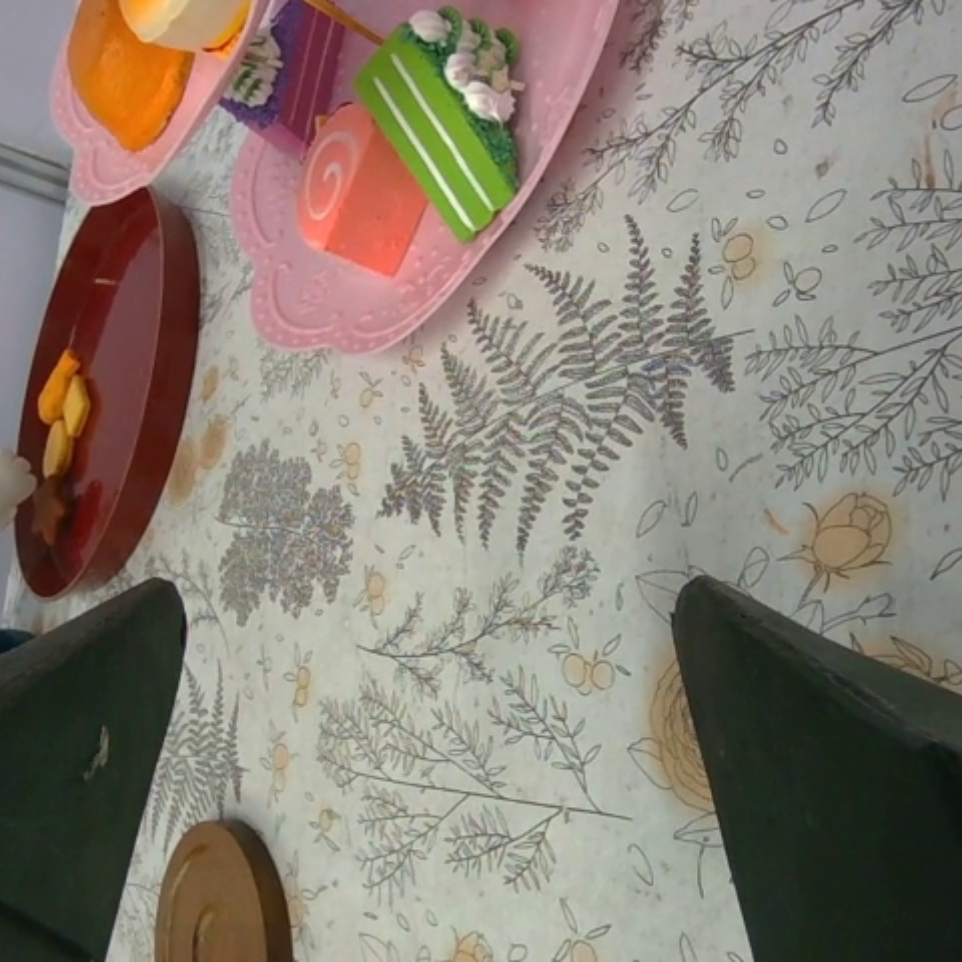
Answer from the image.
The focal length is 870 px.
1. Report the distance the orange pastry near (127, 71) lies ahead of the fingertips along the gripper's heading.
9in
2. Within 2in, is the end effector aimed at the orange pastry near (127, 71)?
no
